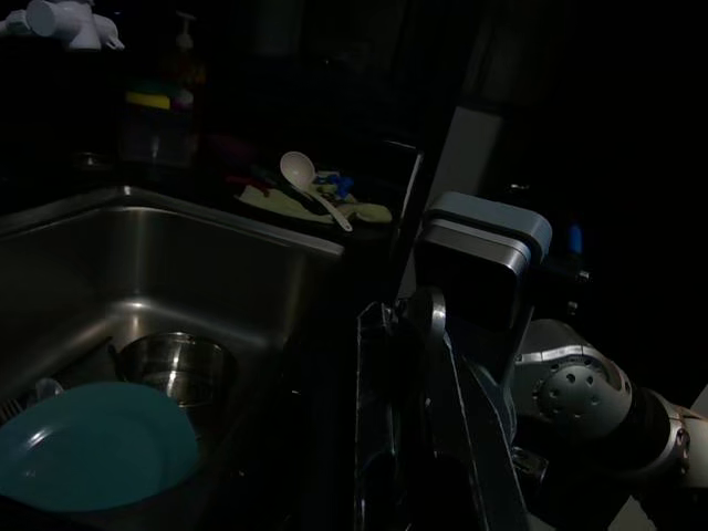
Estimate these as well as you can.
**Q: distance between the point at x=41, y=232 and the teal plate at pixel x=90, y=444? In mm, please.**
267 millimetres

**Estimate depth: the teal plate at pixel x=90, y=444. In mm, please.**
455 millimetres

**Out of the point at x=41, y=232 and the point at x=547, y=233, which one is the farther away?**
The point at x=41, y=232

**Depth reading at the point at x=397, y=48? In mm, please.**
907 millimetres

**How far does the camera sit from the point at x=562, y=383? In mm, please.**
258 millimetres

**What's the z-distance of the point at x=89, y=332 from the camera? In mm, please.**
631 millimetres

